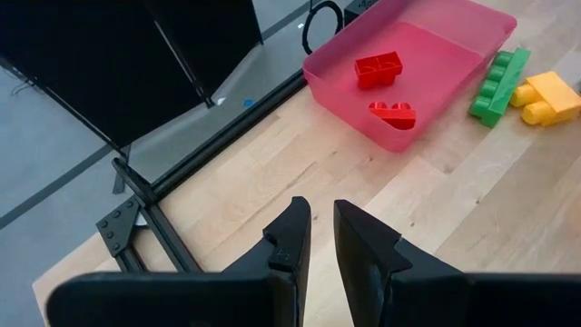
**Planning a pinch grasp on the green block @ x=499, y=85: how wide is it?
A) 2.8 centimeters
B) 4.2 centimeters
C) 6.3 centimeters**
B

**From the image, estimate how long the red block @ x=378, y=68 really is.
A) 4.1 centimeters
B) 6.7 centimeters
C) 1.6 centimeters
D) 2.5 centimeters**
B

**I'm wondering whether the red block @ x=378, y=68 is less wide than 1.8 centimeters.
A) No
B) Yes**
A

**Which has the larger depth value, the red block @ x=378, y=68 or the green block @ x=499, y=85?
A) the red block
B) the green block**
A

